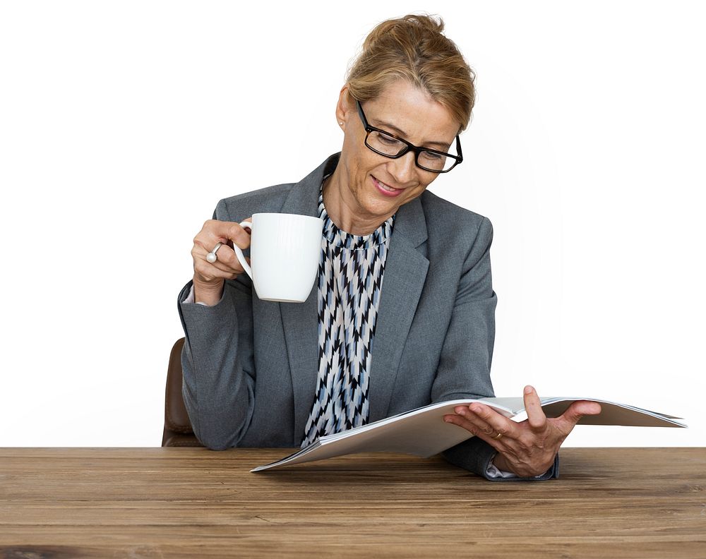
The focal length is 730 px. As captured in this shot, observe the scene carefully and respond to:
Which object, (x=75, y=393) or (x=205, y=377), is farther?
(x=75, y=393)

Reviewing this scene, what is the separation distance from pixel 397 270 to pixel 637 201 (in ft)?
5.19

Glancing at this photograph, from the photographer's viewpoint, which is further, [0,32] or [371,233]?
[0,32]

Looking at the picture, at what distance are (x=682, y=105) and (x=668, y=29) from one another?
0.98 feet

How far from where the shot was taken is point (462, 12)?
2811 millimetres

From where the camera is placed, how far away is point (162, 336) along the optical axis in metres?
2.89

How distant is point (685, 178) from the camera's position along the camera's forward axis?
9.53 ft

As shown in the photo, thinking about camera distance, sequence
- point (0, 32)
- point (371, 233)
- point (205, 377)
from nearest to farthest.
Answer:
point (205, 377)
point (371, 233)
point (0, 32)

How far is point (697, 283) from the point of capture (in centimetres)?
295

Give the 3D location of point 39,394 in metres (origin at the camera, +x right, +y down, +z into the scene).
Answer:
(-1.23, 0.45, 2.89)

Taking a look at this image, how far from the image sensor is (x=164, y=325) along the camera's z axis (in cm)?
289

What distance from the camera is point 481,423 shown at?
1139 millimetres

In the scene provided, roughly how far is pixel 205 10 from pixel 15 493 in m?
2.27

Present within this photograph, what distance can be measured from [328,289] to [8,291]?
5.46ft

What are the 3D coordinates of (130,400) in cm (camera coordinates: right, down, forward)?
(-89, 48, 293)

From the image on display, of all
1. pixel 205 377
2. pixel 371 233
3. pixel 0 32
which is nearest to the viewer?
pixel 205 377

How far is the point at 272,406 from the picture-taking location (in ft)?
5.52

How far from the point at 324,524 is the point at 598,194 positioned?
231cm

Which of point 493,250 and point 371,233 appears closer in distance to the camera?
point 371,233

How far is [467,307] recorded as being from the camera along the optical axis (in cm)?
171

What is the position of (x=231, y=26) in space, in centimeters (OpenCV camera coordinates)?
(-47, -98, 285)

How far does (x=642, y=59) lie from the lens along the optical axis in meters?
2.88

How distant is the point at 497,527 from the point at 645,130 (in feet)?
7.82
